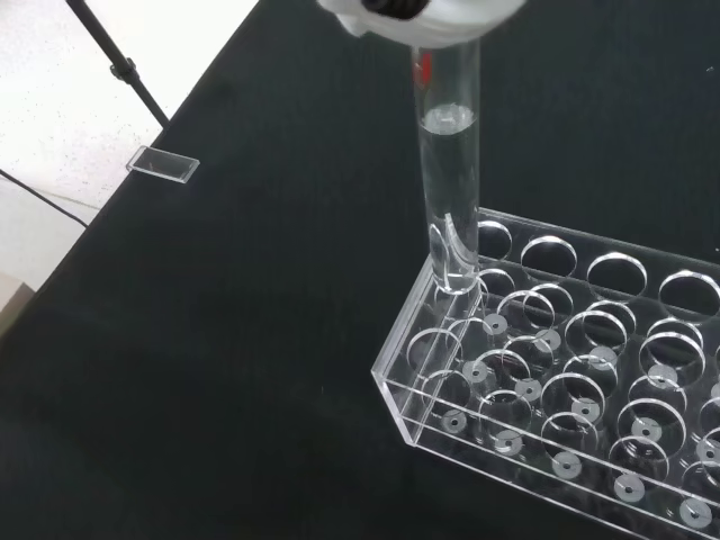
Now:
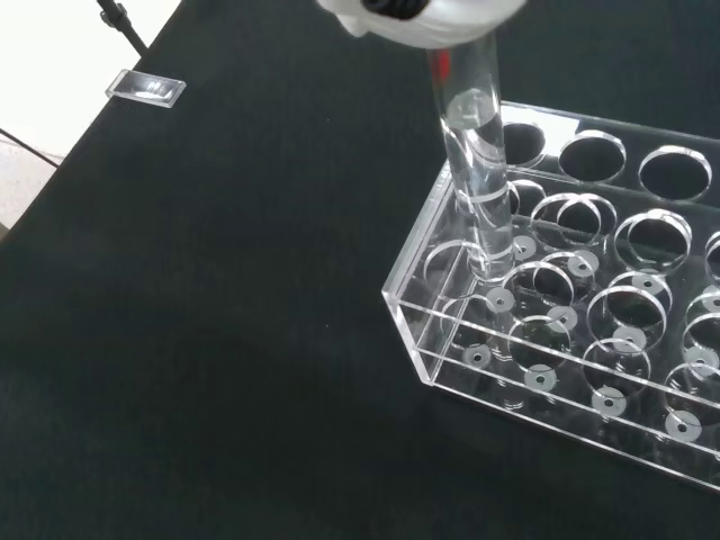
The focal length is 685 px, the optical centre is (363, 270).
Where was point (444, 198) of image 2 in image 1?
[424, 292]
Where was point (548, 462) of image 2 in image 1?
[514, 519]
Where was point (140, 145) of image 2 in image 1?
[156, 218]
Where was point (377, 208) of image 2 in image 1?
[369, 283]
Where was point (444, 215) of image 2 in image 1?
[424, 306]
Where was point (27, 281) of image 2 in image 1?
[51, 342]
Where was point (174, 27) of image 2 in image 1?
[189, 109]
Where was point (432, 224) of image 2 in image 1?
[413, 315]
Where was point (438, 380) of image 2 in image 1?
[419, 442]
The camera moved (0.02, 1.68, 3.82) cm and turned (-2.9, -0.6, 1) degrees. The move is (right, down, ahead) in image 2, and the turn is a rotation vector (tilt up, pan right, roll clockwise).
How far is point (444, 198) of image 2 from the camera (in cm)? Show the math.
In image 1: (424, 292)
Lens distortion: small
With the camera's turn undone = (424, 292) rotated by (2.9, 0.6, -1) degrees = (431, 256)
Disparity in y = 256 − 198 = 58 px
Pixels from centre = 256 − 270 = -14 px
Depth = (focal length × move down − pixels from centre × move ahead) ÷ disparity = (685 × 1.68 − (-14) × 3.82) ÷ 58 = (1150.8 − (-53.48)) ÷ 58 = 1204.28 ÷ 58 = 20.8 cm
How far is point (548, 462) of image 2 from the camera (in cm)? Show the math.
In image 1: (514, 519)
Lens distortion: small
With the camera's turn undone = (514, 519) rotated by (2.9, 0.6, -1) degrees = (523, 478)
Disparity in x = 523 − 548 = -25 px
Pixels from centre = 523 − 363 = 160 px
Depth = (focal length × move right − pixels from centre × move ahead) ÷ disparity = (685 × 0.02 − 160 × 3.82) ÷ (-25) = (13.7 − 611.2) ÷ (-25) = -597.5 ÷ (-25) = 23.9 cm
